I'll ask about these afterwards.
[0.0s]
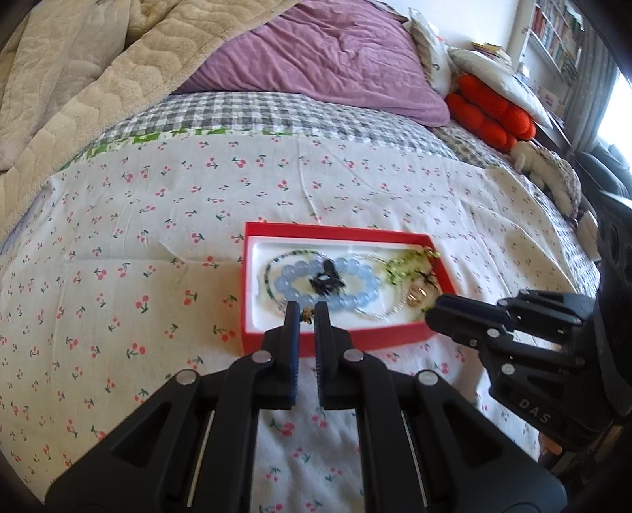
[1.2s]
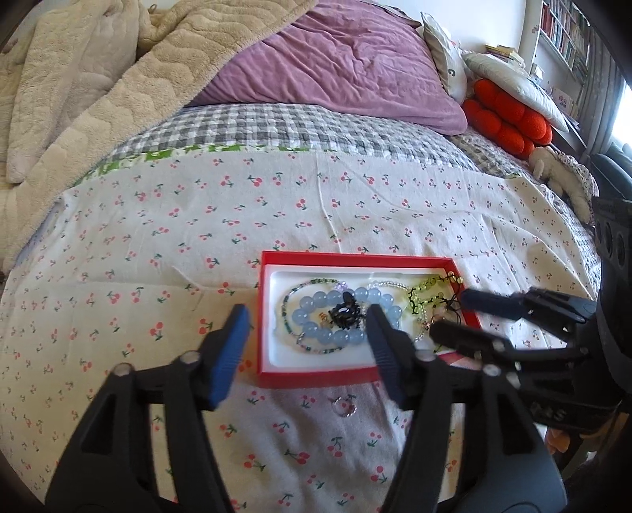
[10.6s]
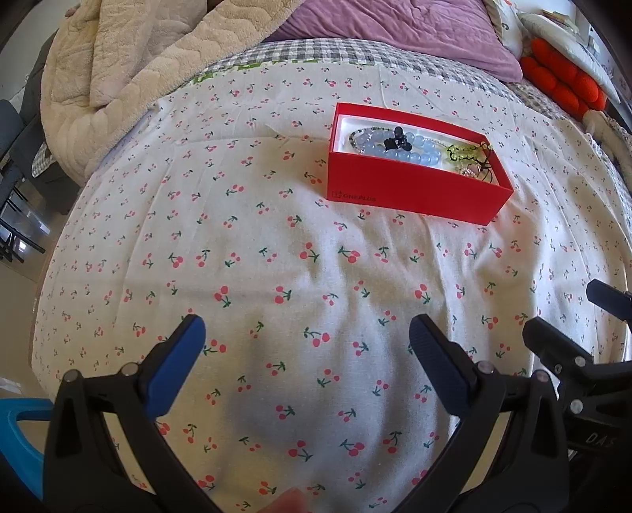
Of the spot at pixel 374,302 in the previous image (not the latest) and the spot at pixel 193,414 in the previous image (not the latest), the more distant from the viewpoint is the spot at pixel 374,302 in the previous image (not the latest).
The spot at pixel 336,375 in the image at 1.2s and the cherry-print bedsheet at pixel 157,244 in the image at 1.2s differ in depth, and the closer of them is the spot at pixel 336,375 in the image at 1.2s.
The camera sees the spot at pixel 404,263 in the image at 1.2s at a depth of 0.200 m.
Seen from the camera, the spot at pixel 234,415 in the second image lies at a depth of 0.138 m.
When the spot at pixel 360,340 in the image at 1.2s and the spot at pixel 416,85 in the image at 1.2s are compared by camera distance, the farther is the spot at pixel 416,85 in the image at 1.2s.
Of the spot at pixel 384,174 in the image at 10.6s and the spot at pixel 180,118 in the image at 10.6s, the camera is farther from the spot at pixel 180,118 in the image at 10.6s.
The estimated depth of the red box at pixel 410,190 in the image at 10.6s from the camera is 0.191 m.
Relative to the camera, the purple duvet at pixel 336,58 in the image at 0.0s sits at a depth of 0.463 m.
